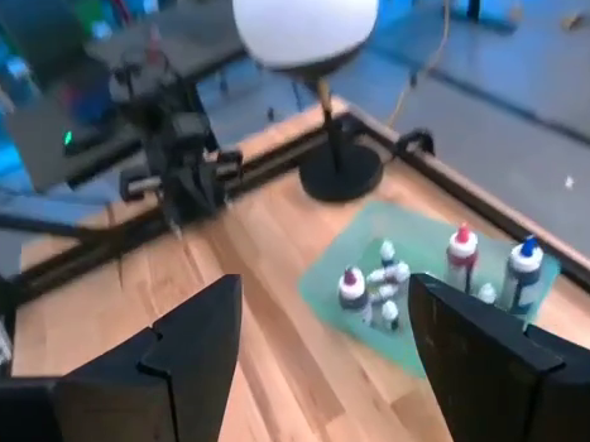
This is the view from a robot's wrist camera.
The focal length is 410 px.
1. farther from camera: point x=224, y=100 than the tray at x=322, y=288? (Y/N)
Y
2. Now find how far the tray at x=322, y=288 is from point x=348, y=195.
18 cm
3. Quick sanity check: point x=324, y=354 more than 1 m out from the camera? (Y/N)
N
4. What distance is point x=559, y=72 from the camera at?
230 cm
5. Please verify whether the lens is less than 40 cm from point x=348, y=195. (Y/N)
N
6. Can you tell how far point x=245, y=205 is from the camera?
76 cm
